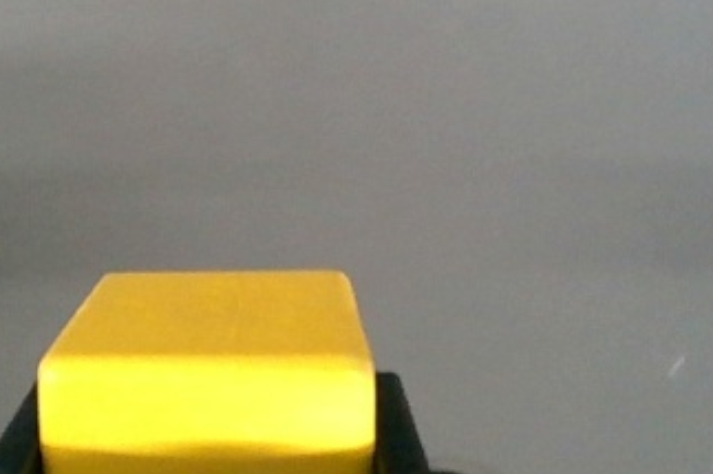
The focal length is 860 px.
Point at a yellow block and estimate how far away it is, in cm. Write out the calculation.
Location: (204, 397)
Opposite edges: (45, 461), (369, 461)
Apparent span = 369 − 45 = 324 px
Actual span ≈ 4.7 cm
Distance from the camera = focal length × actual span / apparent span = 860 × 4.7 / 324 = 12.5 cm
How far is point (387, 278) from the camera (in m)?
0.446
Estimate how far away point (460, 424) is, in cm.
47.0
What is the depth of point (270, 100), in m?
0.419
